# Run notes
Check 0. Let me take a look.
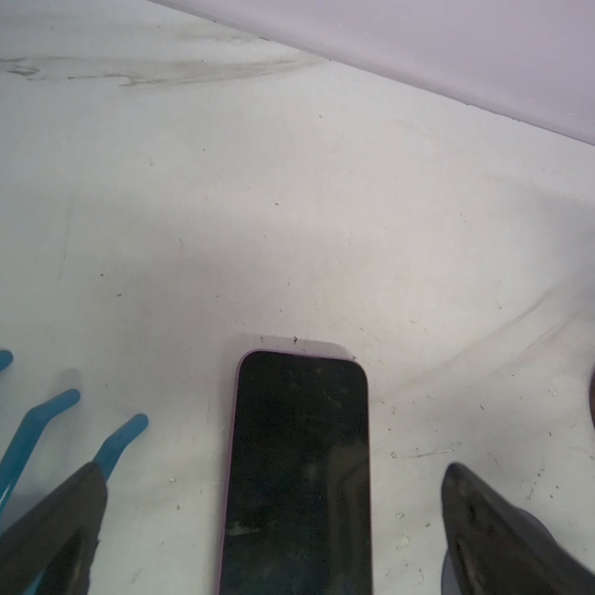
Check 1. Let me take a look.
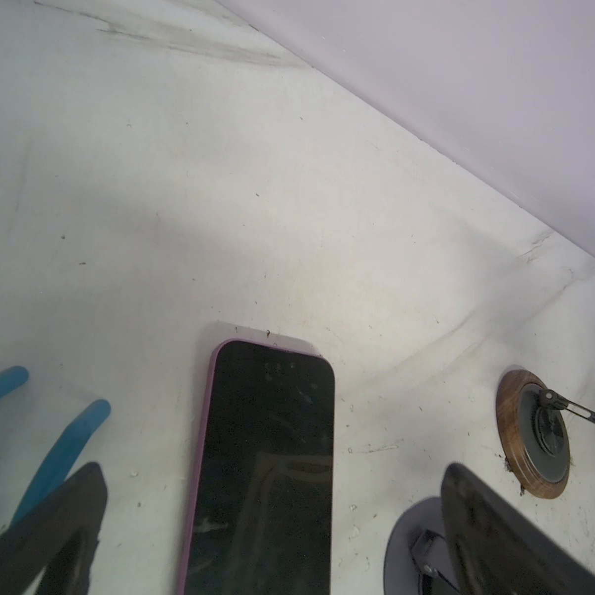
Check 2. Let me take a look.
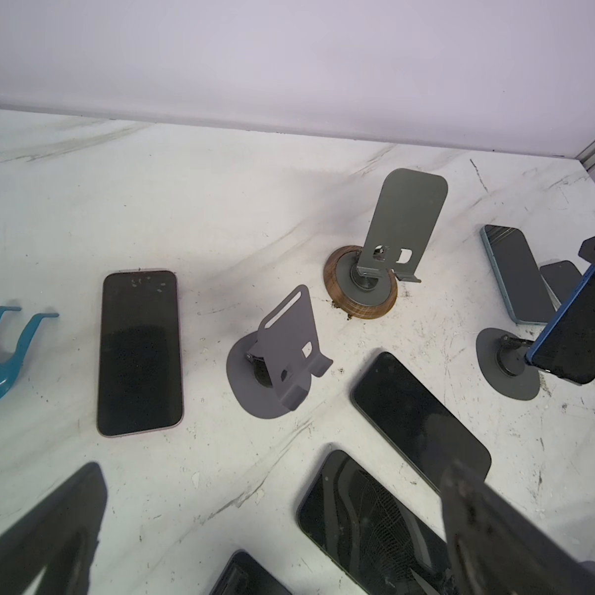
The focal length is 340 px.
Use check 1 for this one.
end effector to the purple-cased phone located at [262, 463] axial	0.04 m.
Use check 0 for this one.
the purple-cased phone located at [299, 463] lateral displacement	0.01 m right.
